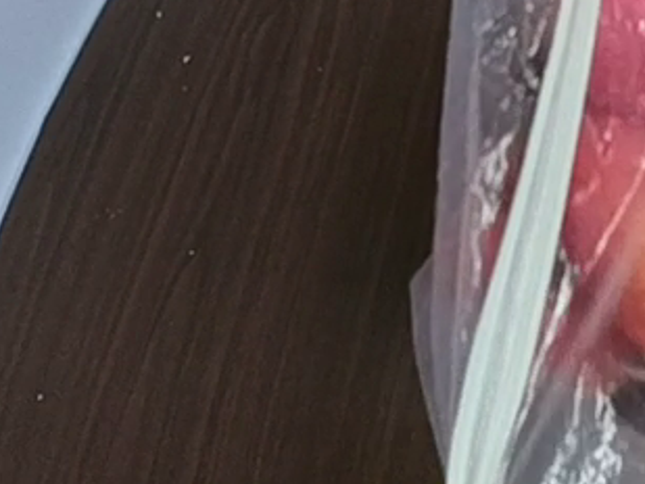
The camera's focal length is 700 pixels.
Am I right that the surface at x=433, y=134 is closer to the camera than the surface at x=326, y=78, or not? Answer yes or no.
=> Yes.
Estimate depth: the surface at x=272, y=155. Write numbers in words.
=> Forty-five centimetres.
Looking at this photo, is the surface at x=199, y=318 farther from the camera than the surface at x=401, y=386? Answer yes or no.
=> Yes.
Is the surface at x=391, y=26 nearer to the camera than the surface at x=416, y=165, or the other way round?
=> The surface at x=416, y=165.
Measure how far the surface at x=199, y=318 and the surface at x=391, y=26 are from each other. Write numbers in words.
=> Twenty-three centimetres.
